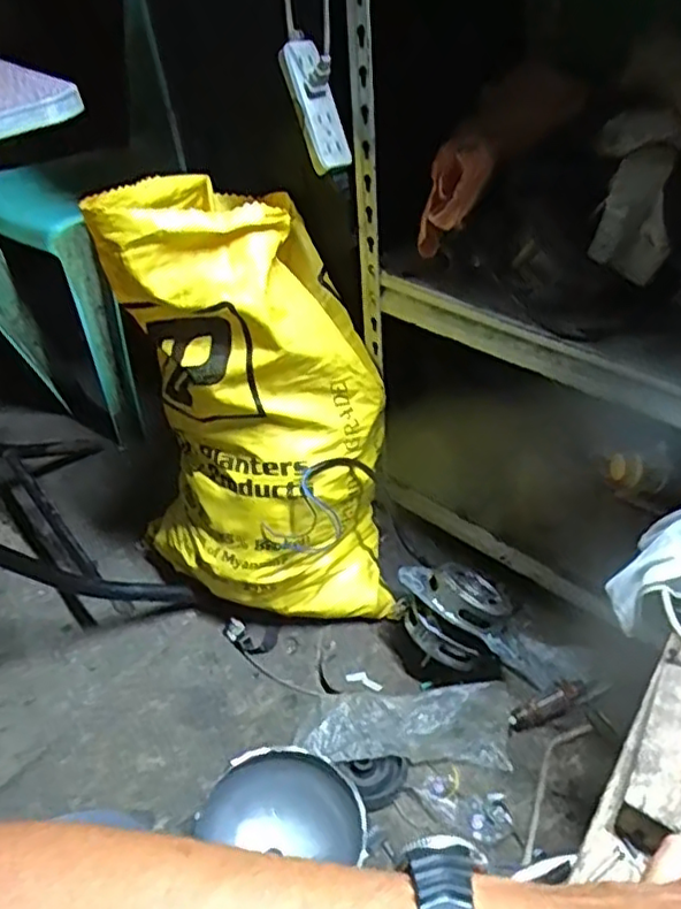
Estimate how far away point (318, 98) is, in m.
0.777
